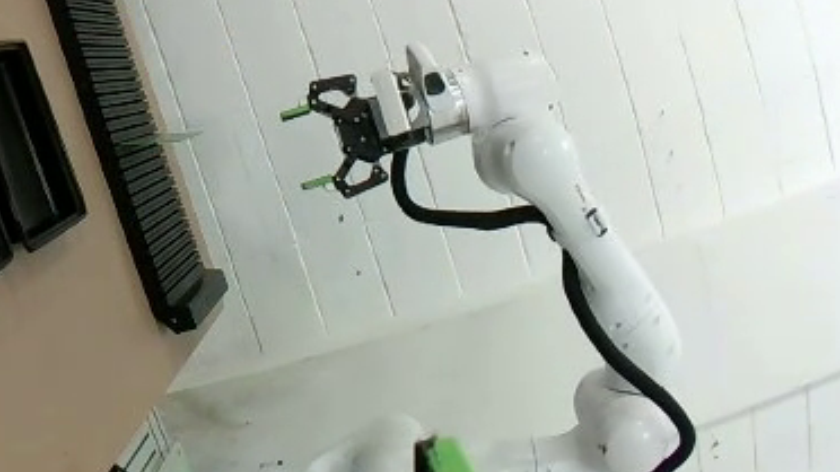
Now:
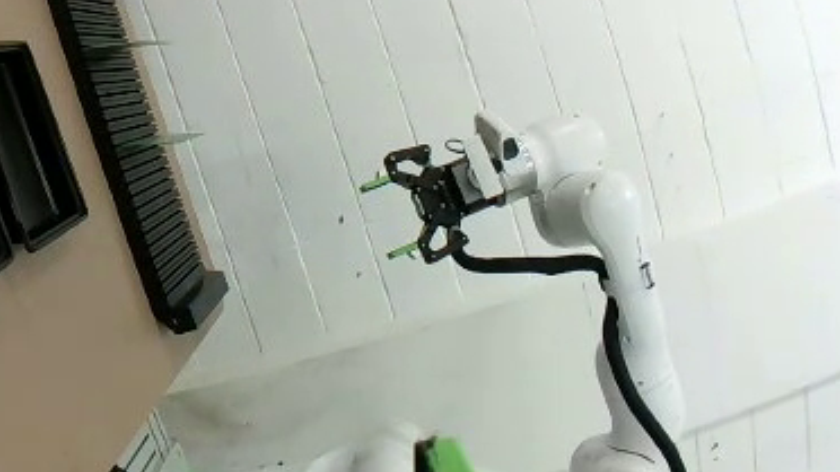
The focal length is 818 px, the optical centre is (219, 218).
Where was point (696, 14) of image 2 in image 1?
[696, 12]
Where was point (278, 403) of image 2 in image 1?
[278, 402]
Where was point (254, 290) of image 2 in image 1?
[253, 288]
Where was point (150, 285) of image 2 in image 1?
[149, 284]
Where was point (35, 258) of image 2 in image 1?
[34, 258]
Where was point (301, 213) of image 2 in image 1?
[301, 212]
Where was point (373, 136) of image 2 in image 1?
hidden
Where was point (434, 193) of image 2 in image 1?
moved
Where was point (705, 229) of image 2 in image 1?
[705, 227]
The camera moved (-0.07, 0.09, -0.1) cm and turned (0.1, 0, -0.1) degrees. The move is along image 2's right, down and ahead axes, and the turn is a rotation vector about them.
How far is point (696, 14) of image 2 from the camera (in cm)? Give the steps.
Match in image 1: (696, 12)
Lens distortion: too large to triangulate
Estimated depth ≈ 185.1 cm
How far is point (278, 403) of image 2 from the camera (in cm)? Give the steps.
Match in image 1: (278, 402)
Lens distortion: small
Without the rotation = (278, 402) rotated by (-0.1, 0, 0.1) degrees = (278, 404)
Shift in y = 404 − 403 = 1 px, too small to triangulate
Estimated depth ≈ 220.3 cm
